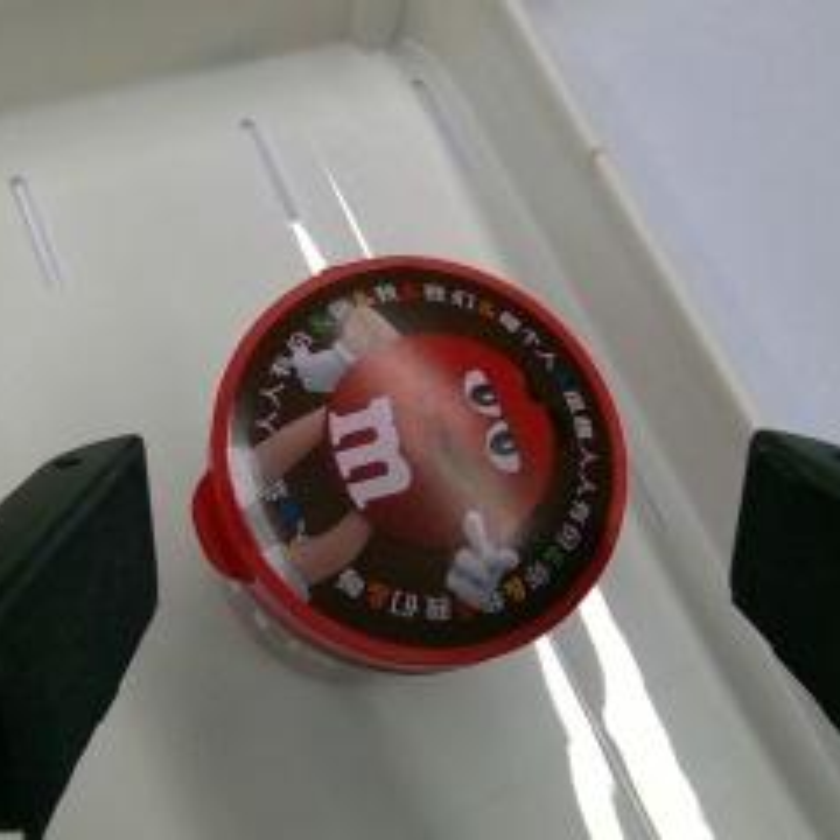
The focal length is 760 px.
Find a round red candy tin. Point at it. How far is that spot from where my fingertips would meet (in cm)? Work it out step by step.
Where the fingertips would meet: pixel (440, 464), depth ≈ 11.2 cm
Round red candy tin: pixel (414, 488), depth ≈ 11.0 cm
Forward = object depth - fingertip depth = 11.0 - 11.2 = -0.2 cm
Right of the fingertips ≈ -0.4 cm
Down from the fingertips ≈ 0.3 cm
Distance = √(forward² + right² + down²) = √((-0.2)² + (-0.4)² + 0.3²) = 0.5 cm
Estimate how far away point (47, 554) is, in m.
0.069
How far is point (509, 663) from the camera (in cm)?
18.4
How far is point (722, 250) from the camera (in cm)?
24.0
